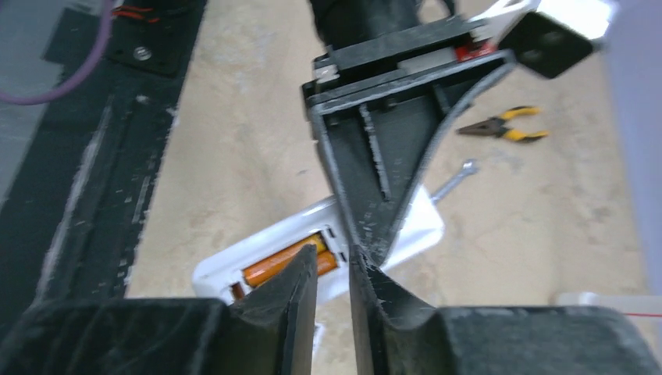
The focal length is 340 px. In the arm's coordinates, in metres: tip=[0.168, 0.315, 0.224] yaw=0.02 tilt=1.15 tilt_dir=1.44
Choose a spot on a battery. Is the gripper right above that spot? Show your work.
Battery: pixel (256, 271)
Spot straight below the gripper: (268, 279)
Offset right in the image ≈ -0.029 m
Offset up in the image ≈ -0.006 m (measured in the arm's xy plane; from this camera angle, the point appears above the landing spot)
Image right, in the arm's axes = (cos(yaw), sin(yaw)) = (cos(0.02), sin(0.02)) = (1.000, 0.020)
Image up, in the arm's axes = (-sin(yaw), cos(yaw)) = (-0.020, 1.000)
Move = offset right * image right + offset up * image up = -0.029 * (1.000, 0.020) + (-0.006) * (-0.020, 1.000) = (-0.029, -0.007) m
New position = tip + move = (0.168, 0.315) + (-0.029, -0.007) = (0.139, 0.308) m
Length of the move = sqrt((-0.029)^2 + (-0.007)^2) = 0.030 m
Lined up (within 0.02 m)? 0.030 >= 0.02, so no
